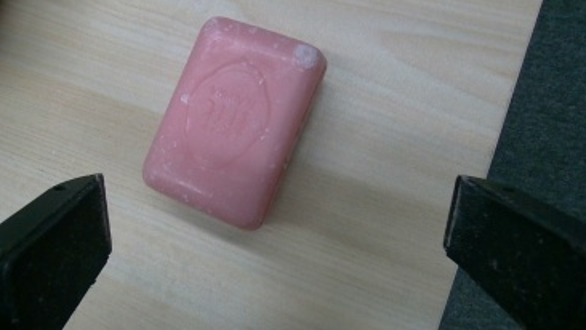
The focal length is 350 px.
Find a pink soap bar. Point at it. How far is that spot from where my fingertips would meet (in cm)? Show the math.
Where the fingertips would meet: at (273, 183), depth ≈ 11.2 cm
Pink soap bar: at (236, 116), depth ≈ 13.2 cm
Forward = object depth - fingertip depth = 13.2 - 11.2 = 2.0 cm
Right of the fingertips ≈ -1.3 cm
Down from the fingertips ≈ -2.4 cm
Distance = √(forward² + right² + down²) = √(2.0² + (-1.3)² + (-2.4)²) = 3.4 cm
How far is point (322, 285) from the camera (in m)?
0.146
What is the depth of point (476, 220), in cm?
7.8
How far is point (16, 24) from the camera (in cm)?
19.0
